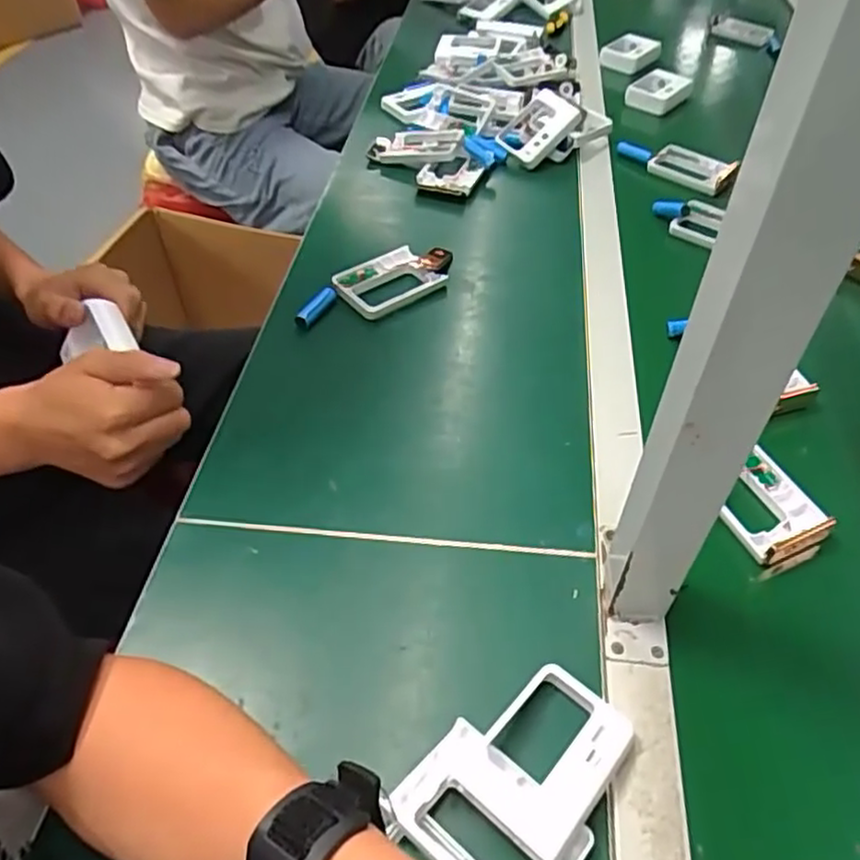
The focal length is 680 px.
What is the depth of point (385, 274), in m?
0.664
